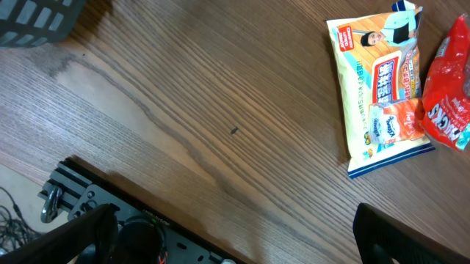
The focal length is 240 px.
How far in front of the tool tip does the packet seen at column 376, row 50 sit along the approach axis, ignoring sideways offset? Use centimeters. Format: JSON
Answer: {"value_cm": 23.6}
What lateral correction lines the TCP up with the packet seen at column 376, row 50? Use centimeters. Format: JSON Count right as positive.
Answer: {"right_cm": 17.4}
